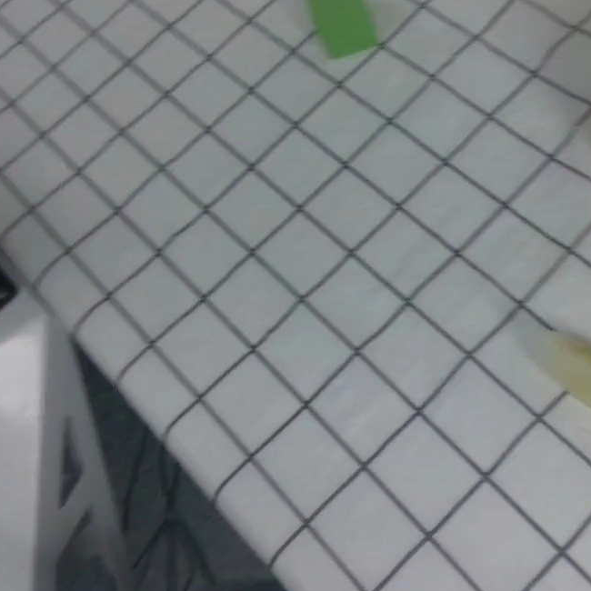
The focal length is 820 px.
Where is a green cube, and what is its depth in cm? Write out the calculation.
Location: (341, 13)
Edges: (315, 24), (366, 6)
Size in the image = √((366 - 315)² + (24 - 6)²) = 54 px
Physical size ≈ 3.5 cm
Distance = focal length · physical size / size in the image = 820 · 3.5 / 54 = 53.1 cm
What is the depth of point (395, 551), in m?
0.394
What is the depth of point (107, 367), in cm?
48.4
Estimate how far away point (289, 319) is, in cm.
46.5
